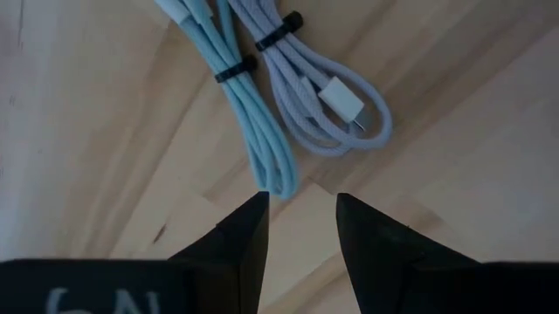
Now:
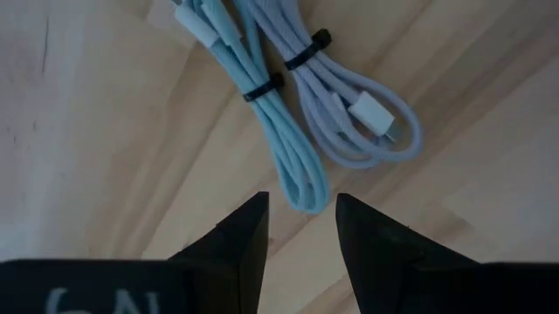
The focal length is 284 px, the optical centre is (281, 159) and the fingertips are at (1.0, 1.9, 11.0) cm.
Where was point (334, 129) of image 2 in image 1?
[304, 114]
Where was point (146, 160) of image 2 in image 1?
[121, 141]
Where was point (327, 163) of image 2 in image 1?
[297, 149]
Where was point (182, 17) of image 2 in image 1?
out of view
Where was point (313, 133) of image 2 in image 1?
[282, 116]
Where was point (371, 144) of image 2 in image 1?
[341, 131]
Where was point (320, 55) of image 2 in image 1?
[291, 37]
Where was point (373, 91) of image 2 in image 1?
[343, 76]
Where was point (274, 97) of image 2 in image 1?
[246, 79]
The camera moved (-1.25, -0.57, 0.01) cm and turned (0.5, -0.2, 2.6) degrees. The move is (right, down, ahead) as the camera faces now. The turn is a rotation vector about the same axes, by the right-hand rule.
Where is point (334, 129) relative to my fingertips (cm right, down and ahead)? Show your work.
Same point in image 1: (304, 114)
Lens distortion: small
With the camera's turn undone = (304, 114) rotated by (-0.5, 0.2, -2.6) degrees = (303, 116)
Disparity in x = 303 − 334 = -31 px
Pixels from centre = 303 − 281 = 22 px
Depth = (focal length × move right − pixels from centre × move ahead) / disparity = (284 × (-1.25) − 22 × 0.01) / (-31) = (-355 − 0.22) / (-31) = -355.22 / (-31) = 11.5 cm
Right of the camera = (x − centre x) × depth / focal length = (334 − 281) × 11.5 / 284 = 2.1 cm
Down from the camera = (y − centre y) × depth / focal length = (129 − 159) × 11.5 / 284 = -1.2 cm
Offset = (right, down, depth) − fingertips = (2.1, -1.2, 11.5) − (1.0, 1.9, 11.0) = (1.1, -3.1, 0.5) cm
Between the fingers? no
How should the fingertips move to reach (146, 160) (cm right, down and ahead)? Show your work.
Same point in image 1: (121, 141)
Lens distortion: small
With the camera's turn undone = (121, 141) rotated by (-0.5, 0.2, -2.6) degrees = (122, 151)
Disparity in x = 122 − 146 = -24 px
Pixels from centre = 122 − 281 = -159 px
Depth = (focal length × move right − pixels from centre × move ahead) / disparity = (284 × (-1.25) − (-159) × 0.01) / (-24) = (-355 − (-1.59)) / (-24) = -353.41 / (-24) = 14.7 cm
Right of the camera = (x − centre x) × depth / focal length = (146 − 281) × 14.7 / 284 = -7.0 cm
Down from the camera = (y − centre y) × depth / focal length = (160 − 159) × 14.7 / 284 = 0.1 cm
Offset = (right, down, depth) − fingertips = (-7.0, 0.1, 14.7) − (1.0, 1.9, 11.0) = (-8.0, -1.8, 3.7) cm
Between the fingers? no
